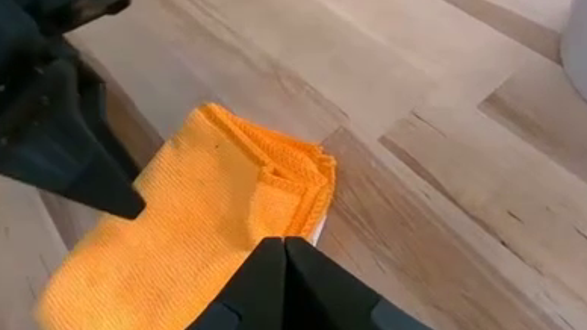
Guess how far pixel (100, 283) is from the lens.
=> 234 mm.
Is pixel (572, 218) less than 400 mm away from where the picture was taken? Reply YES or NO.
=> YES
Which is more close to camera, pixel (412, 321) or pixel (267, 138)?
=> Should be pixel (412, 321).
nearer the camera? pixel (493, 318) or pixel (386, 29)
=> Pretty sure it's pixel (493, 318).
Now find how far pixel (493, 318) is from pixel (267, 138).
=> I'd say 134 mm.
